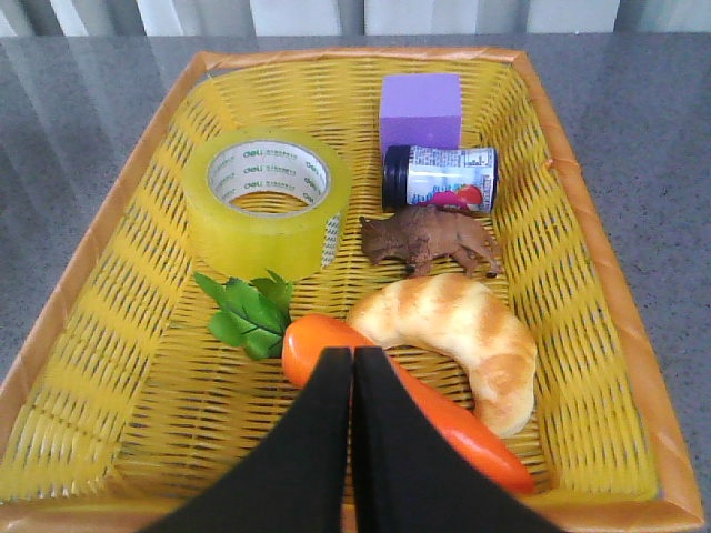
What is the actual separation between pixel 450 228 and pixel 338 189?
7.9 centimetres

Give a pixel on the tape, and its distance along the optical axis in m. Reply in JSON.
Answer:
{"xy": [268, 200], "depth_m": 0.424}

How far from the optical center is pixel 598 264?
28.9 cm

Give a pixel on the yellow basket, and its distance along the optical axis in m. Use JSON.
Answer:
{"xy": [106, 332], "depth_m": 0.287}

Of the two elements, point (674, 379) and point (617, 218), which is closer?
point (674, 379)

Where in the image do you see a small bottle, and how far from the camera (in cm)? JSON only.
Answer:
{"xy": [438, 178], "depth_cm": 37.9}

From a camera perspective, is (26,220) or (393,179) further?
(26,220)

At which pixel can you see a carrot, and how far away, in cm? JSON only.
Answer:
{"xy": [310, 341], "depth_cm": 28.4}

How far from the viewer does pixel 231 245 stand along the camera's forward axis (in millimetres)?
335

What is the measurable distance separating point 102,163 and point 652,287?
43.5 cm

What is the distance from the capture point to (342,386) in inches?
3.70

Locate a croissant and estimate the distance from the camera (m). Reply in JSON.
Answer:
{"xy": [456, 323], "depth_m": 0.294}

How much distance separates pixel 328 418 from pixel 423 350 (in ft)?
0.776

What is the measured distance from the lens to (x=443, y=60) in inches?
18.12

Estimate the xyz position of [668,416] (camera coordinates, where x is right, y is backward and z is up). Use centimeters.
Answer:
(12.8, -22.4, -6.6)

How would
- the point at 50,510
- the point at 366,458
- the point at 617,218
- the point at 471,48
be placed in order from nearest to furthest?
1. the point at 366,458
2. the point at 50,510
3. the point at 617,218
4. the point at 471,48

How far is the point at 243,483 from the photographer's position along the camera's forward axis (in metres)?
0.066

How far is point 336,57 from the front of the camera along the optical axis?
462 mm

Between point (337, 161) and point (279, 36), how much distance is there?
305 millimetres

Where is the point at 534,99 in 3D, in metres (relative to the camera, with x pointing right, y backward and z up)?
(0.136, -0.409, 0.115)

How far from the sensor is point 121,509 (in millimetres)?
207

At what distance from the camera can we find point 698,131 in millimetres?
478

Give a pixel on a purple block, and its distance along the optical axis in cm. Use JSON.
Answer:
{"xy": [420, 108], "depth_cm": 40.0}
